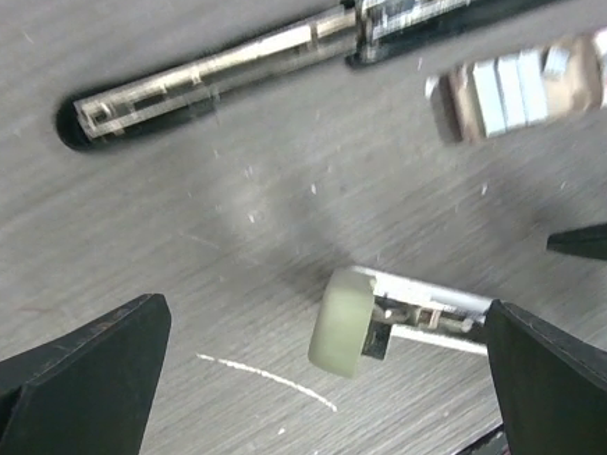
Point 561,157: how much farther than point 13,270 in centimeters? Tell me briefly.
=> Roughly 4.5 centimeters farther from the camera.
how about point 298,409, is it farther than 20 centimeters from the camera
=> yes
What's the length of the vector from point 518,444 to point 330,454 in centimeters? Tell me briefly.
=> It comes to 19.1 centimeters.
